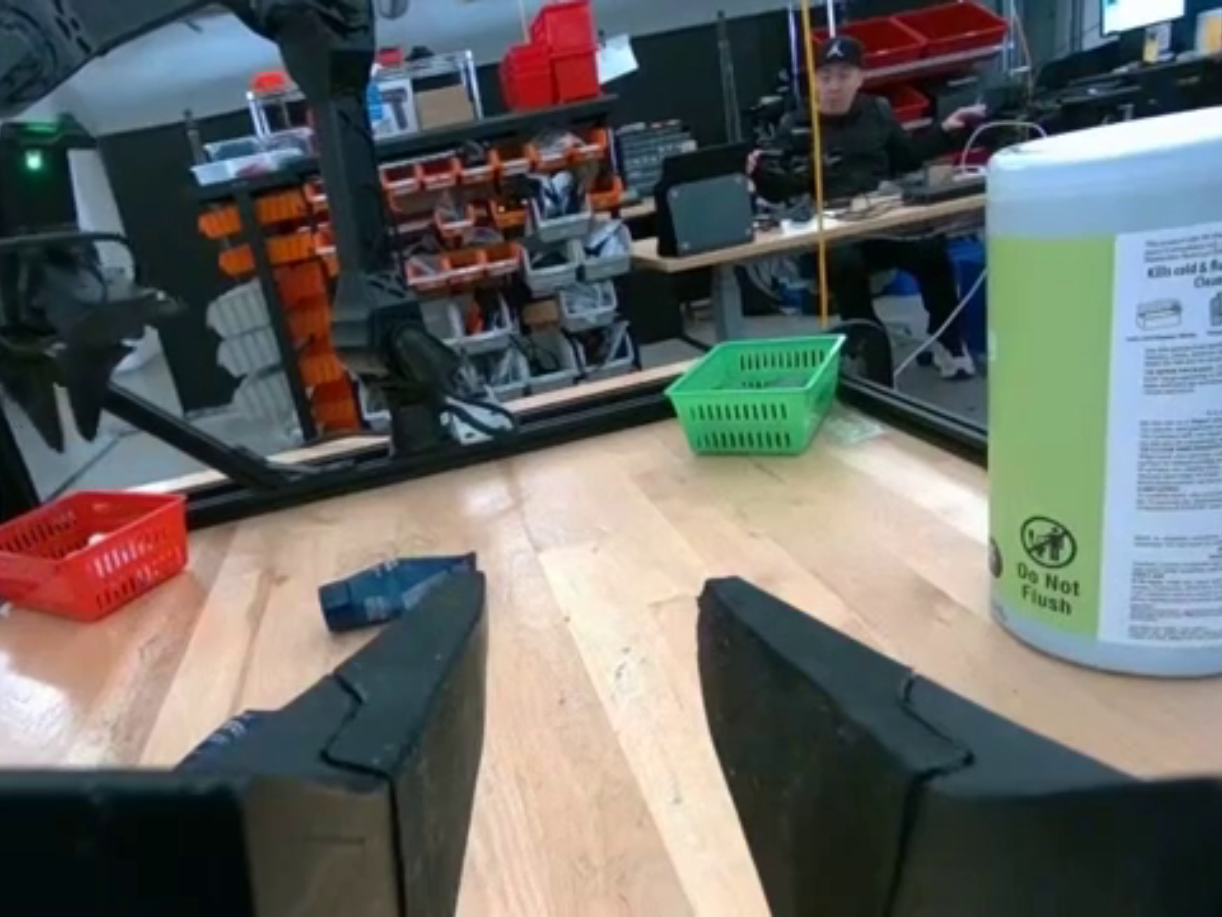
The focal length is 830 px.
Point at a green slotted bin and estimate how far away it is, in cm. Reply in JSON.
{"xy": [754, 393], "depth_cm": 62.6}
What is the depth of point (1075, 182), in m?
0.29
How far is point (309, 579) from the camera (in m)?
0.59
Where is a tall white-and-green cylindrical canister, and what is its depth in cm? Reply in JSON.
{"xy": [1151, 215], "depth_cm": 28.0}
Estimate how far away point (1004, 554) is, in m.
0.37
